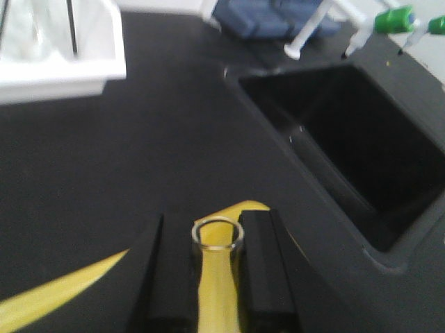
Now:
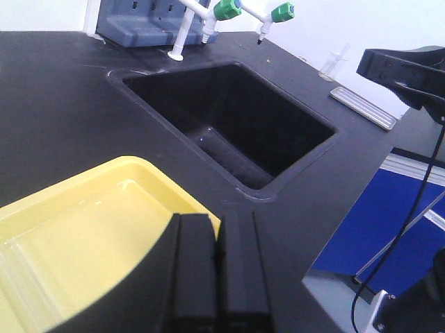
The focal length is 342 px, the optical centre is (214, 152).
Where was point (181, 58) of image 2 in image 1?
[298, 55]
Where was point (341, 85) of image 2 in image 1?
out of view
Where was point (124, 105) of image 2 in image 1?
[241, 117]
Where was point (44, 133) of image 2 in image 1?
[162, 153]
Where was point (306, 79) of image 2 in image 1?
[429, 93]
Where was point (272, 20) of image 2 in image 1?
[427, 31]
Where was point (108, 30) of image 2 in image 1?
[227, 16]
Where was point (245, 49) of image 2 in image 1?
[363, 46]
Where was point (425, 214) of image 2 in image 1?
out of view
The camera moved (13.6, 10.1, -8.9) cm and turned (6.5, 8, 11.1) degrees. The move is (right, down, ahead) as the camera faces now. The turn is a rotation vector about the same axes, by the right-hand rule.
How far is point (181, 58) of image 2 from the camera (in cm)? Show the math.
In image 1: (298, 55)
Lens distortion: small
With the camera's turn undone = (298, 55) rotated by (-6.5, -8, -11.1) degrees = (232, 88)
Shift in x = 232 - 181 = 51 px
Pixels from centre = 232 - 214 = 18 px
Depth = (focal length × move right - pixels from centre × move ahead) / shift = (342 × 13.6 - 18 × (-8.9)) / 51 = (4651.2 - (-160.2)) / 51 = 4811.4 / 51 = 94.3 cm
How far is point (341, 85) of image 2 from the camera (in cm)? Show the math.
In image 1: out of view, so can't triangulate
Depth ≈ 135.8 cm
